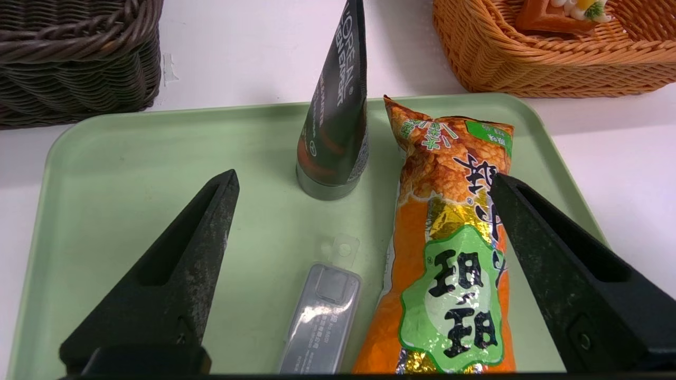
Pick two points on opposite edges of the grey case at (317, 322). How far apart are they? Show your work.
Real size ~ 3.4 cm
Opposite edges: (293, 315), (349, 331)
Size in the image = sqrt((349 - 293)**2 + (331 - 315)**2) = 58 px
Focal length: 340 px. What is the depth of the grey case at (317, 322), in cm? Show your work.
Distance = focal length * real size / size in the image = 340 * 3.4 / 58 = 19.9 cm
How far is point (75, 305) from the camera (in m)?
0.196
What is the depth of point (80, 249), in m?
0.210
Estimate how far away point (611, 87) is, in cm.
33.3
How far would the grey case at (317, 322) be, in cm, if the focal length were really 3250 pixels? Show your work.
Distance = focal length * real size / size in the image = 3250 * 3.4 / 58 = 190.5 cm
